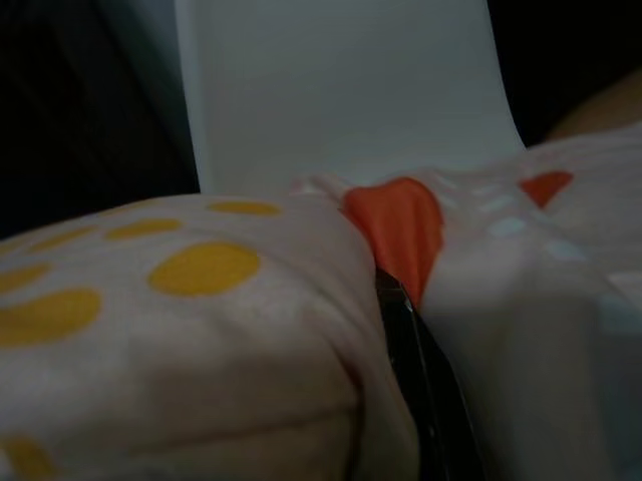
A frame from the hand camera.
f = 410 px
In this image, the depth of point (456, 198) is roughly 5 in.
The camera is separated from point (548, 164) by 6 in.
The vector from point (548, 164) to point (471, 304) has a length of 3 in.
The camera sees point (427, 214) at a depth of 4 in.
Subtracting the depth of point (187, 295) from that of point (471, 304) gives 1 in.
